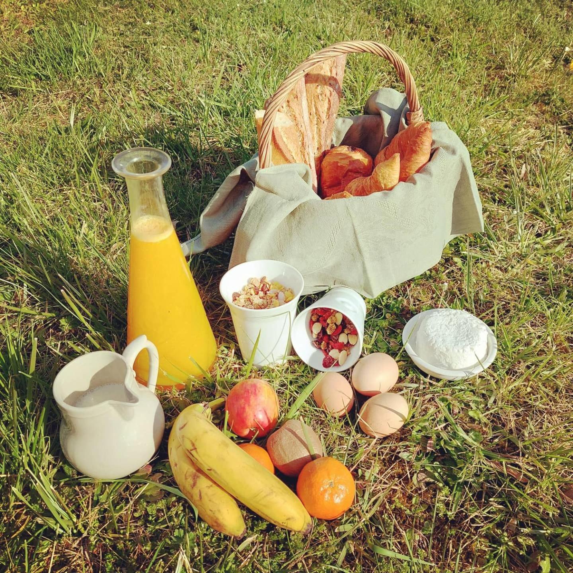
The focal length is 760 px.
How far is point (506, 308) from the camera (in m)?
1.054
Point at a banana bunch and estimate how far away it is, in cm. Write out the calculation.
Position in the image: (227, 477)
Edge pixels: (171, 430), (308, 532)
Apparent span = sqrt((308 - 171)^2 + (532 - 430)^2) = 171 px
Actual span ≈ 17.2 cm
Distance from the camera = focal length * actual span / apparent span = 760 * 17.2 / 171 = 76.4 cm
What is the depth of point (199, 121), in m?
1.322
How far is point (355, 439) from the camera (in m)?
0.882
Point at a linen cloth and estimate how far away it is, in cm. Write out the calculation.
Position in the image: (349, 223)
Edge pixels: (184, 246), (477, 191)
Apparent span = sqrt((477 - 184)^2 + (246 - 191)^2) = 298 px
Actual span ≈ 38.6 cm
Distance from the camera = focal length * actual span / apparent span = 760 * 38.6 / 298 = 98.4 cm
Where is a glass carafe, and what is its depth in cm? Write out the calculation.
Position in the image: (161, 276)
Edge pixels: (137, 147), (182, 382)
Apparent span = sqrt((182 - 137)^2 + (382 - 147)^2) = 239 px
Actual span ≈ 27.1 cm
Distance from the camera = focal length * actual span / apparent span = 760 * 27.1 / 239 = 86.2 cm
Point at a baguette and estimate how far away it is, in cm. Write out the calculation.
Position in the image: (324, 102)
Edge pixels: (317, 172), (332, 58)
Apparent span = sqrt((332 - 317)^2 + (172 - 58)^2) = 115 px
Actual span ≈ 16.7 cm
Distance from the camera = focal length * actual span / apparent span = 760 * 16.7 / 115 = 110.4 cm
